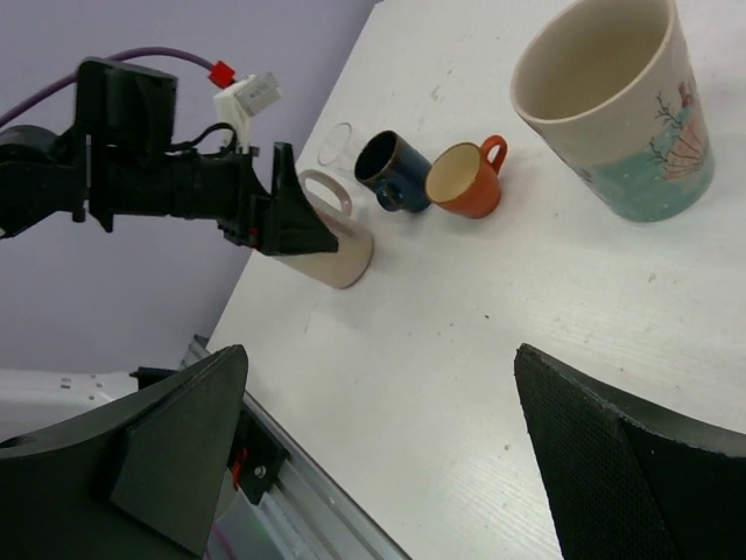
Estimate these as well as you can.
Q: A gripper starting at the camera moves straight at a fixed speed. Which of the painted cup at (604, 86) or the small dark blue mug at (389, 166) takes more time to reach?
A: the small dark blue mug
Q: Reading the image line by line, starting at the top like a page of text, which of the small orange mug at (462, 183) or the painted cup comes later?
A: the small orange mug
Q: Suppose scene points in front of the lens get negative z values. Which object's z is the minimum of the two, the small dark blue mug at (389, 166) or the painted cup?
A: the small dark blue mug
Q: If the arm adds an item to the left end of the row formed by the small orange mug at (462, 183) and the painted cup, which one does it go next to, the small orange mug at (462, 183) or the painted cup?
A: the small orange mug
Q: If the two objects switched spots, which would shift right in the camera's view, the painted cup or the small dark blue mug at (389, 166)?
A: the small dark blue mug
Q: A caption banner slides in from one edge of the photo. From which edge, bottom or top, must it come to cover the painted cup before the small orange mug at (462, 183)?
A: top
